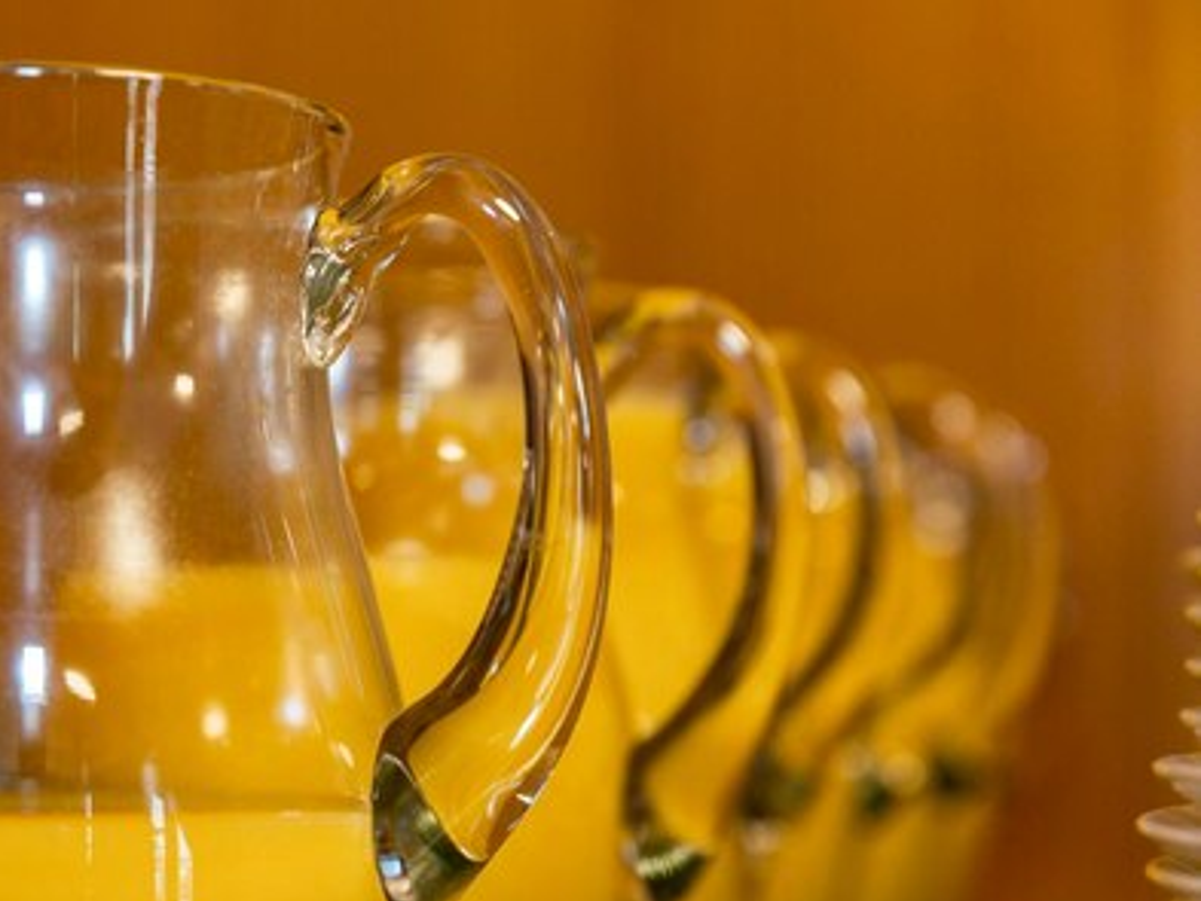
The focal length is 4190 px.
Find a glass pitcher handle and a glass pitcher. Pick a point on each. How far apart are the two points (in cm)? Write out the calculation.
Glass pitcher handle: at (548, 548), depth ≈ 71.5 cm
Glass pitcher: at (569, 841), depth ≈ 82.4 cm
Gap in the image plane ≈ 5.7 cm
Depth gap = 82.4 − 71.5 = 10.9 cm
Distance = √(gap in the image plane² + depth gap²) = √(5.7² + 10.9²) = 12.3 cm
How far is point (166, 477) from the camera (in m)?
0.702
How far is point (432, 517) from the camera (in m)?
0.840
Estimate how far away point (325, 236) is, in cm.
72.8
